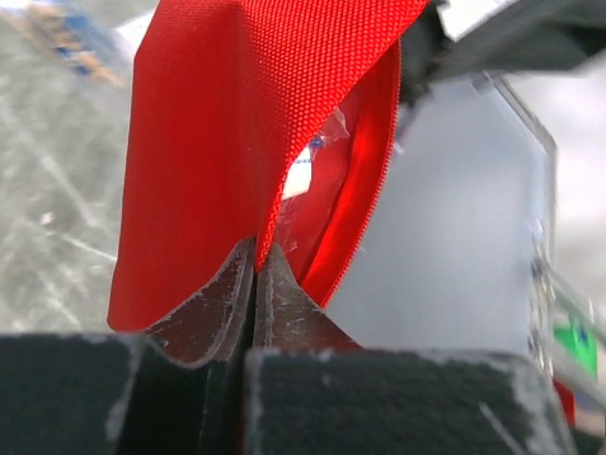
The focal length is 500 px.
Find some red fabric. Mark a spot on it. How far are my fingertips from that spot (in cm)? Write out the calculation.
Where the fingertips would meet: pixel (261, 253), depth: about 14.9 cm
Red fabric: pixel (264, 34), depth: about 13.1 cm
Ahead = object depth - fingertip depth = 13.1 - 14.9 = -1.8 cm
Right of the fingertips: about 0.2 cm
Down from the fingertips: about -5.9 cm
Straight-line distance = sqrt(ahead^2 + right^2 + down^2) = sqrt((-1.8)^2 + 0.2^2 + (-5.9)^2) = 6.2 cm
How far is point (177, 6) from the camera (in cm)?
16.1
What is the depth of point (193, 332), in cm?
8.1
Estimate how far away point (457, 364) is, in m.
0.033
